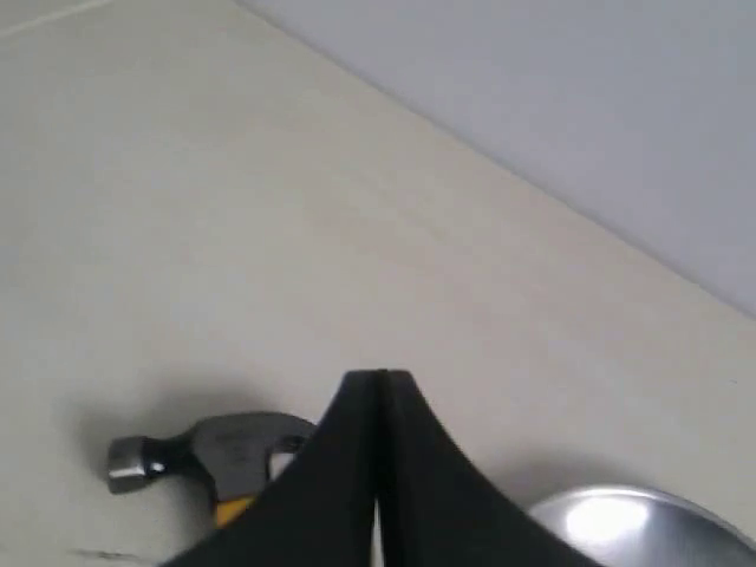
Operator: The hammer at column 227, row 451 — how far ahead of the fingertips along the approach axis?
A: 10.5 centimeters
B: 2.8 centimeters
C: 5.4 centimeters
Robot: A
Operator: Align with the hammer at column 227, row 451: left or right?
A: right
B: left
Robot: B
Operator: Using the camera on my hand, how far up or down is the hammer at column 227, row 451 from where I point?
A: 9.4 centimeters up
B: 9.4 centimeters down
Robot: B
